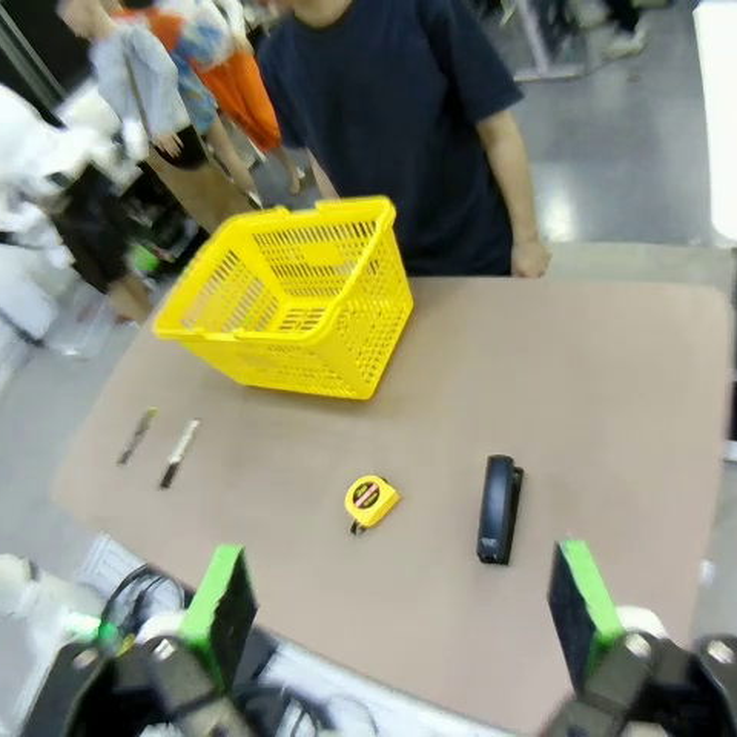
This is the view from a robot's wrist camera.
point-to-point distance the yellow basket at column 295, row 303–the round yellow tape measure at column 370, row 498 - 46 cm.
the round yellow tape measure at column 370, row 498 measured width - 6 cm.
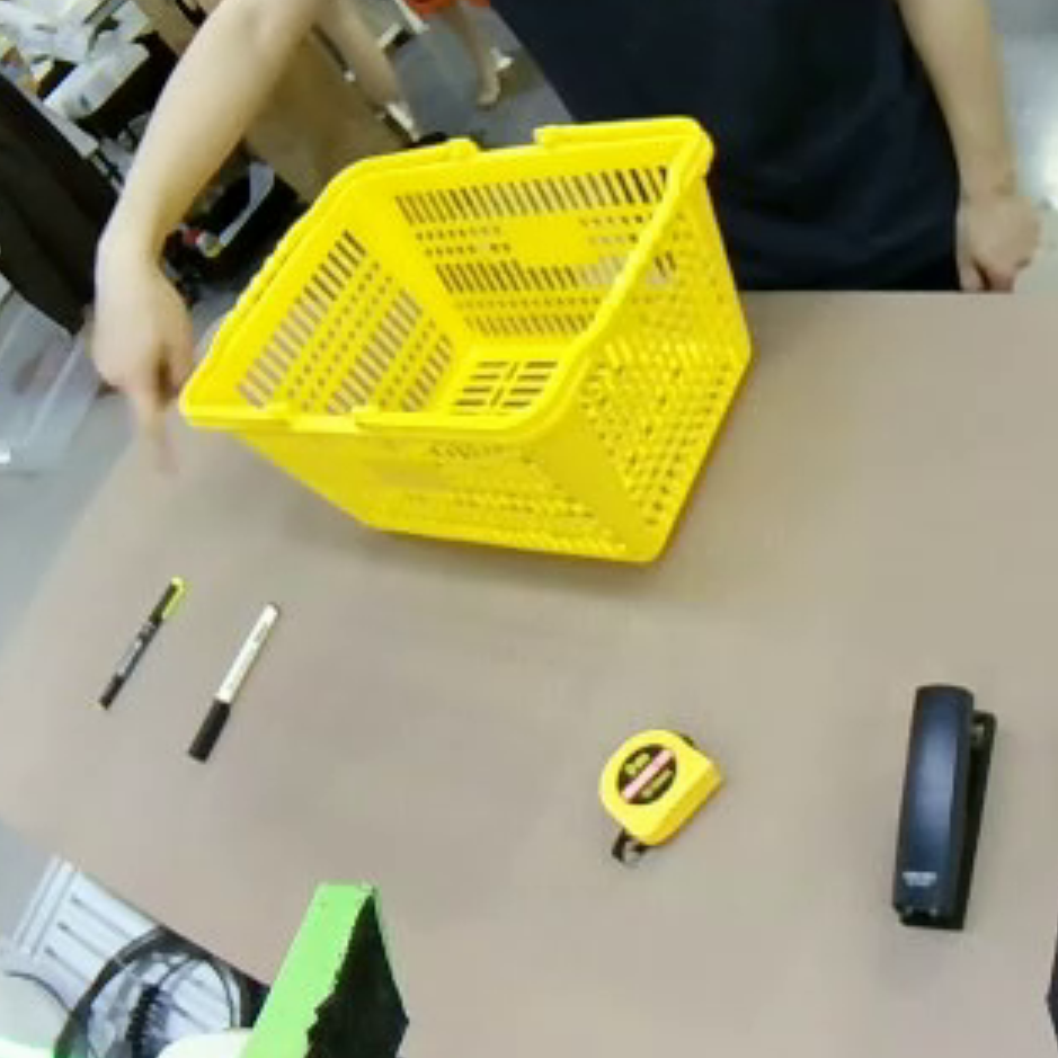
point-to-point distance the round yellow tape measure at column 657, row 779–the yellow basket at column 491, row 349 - 46 cm.
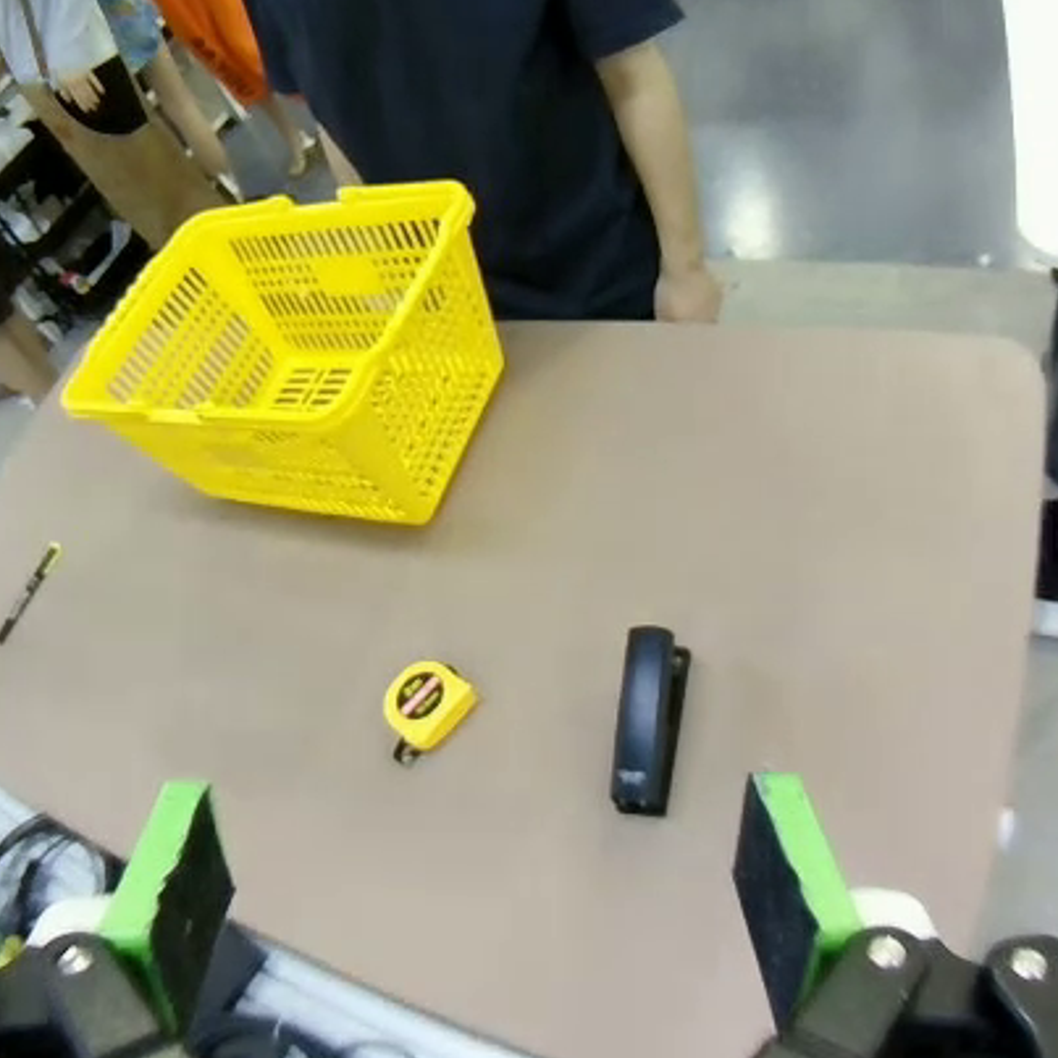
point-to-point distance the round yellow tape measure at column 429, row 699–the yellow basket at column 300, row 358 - 46 cm.
